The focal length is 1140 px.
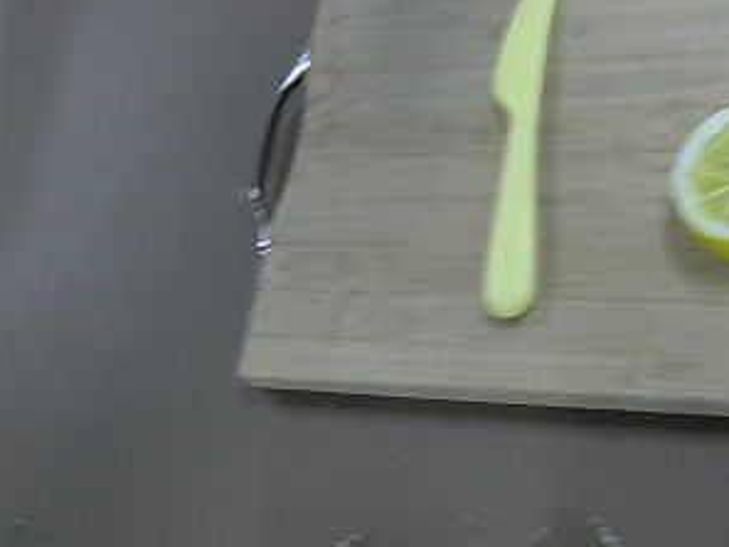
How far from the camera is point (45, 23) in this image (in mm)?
679

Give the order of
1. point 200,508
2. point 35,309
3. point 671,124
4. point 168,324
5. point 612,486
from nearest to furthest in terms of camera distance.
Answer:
point 612,486 → point 671,124 → point 200,508 → point 168,324 → point 35,309

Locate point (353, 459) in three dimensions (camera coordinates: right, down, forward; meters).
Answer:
(-0.005, 0.082, 0.497)

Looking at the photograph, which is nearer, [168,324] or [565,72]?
[565,72]

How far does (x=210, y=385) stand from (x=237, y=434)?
31 millimetres

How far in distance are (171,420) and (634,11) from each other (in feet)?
0.93

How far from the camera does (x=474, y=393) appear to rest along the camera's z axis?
0.47 m

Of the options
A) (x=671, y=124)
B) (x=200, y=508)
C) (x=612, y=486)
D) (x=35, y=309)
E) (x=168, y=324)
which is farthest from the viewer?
(x=35, y=309)

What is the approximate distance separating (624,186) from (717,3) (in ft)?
0.30

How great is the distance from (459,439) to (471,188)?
11.1cm

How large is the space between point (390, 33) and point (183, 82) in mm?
127

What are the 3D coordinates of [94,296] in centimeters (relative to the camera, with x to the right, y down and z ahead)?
(-13.5, 1.3, 59.1)

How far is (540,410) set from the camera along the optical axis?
471 millimetres

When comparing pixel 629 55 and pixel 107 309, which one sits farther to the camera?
pixel 107 309

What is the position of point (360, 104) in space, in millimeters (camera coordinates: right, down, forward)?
(-1, -79, 546)

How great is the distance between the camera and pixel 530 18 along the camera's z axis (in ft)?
1.71

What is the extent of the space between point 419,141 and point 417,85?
0.03 metres

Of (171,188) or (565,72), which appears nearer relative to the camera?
(565,72)

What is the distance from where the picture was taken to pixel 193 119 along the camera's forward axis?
609 millimetres

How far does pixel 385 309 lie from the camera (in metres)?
0.50

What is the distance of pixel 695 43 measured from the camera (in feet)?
1.60

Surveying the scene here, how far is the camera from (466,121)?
0.52 m

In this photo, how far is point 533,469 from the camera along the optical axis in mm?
462
